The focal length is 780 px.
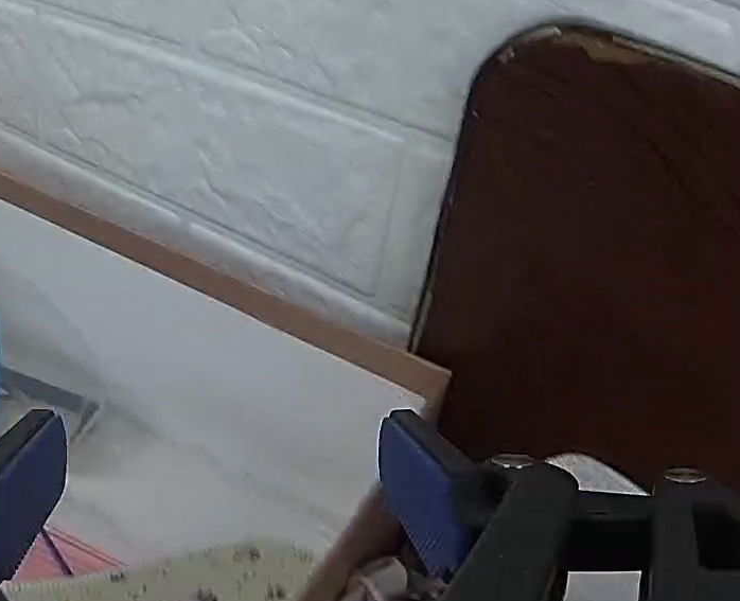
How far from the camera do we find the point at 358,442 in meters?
0.32

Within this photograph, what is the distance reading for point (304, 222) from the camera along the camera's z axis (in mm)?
316

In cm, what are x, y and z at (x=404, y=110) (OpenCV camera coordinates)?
(1.3, -6.5, 27.1)

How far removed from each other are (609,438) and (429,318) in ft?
0.26

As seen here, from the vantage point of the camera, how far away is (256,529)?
354mm

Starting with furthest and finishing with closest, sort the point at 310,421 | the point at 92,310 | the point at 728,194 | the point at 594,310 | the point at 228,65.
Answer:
the point at 92,310 → the point at 310,421 → the point at 228,65 → the point at 594,310 → the point at 728,194

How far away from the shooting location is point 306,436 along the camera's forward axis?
13.11 inches

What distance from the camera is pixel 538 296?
26.1 cm

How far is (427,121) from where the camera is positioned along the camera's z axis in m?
0.27

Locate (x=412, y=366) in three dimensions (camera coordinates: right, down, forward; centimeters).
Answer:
(1.6, 2.4, 29.2)

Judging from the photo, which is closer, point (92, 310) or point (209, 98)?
point (209, 98)

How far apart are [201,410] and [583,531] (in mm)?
289

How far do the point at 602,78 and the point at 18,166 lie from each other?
31.0cm

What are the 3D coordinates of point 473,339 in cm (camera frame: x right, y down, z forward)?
(3.7, 1.4, 28.3)

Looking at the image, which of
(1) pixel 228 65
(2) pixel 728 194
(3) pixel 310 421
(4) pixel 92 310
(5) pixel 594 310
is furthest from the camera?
(4) pixel 92 310

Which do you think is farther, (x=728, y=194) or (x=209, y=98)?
(x=209, y=98)

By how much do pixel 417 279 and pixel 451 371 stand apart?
0.04 meters

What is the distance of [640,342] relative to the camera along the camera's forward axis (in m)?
0.25

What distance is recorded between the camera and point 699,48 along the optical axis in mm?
211

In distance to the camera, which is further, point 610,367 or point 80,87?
point 80,87

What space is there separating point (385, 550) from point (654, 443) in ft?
0.34

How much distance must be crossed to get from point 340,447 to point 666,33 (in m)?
0.20

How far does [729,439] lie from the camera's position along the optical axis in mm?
244
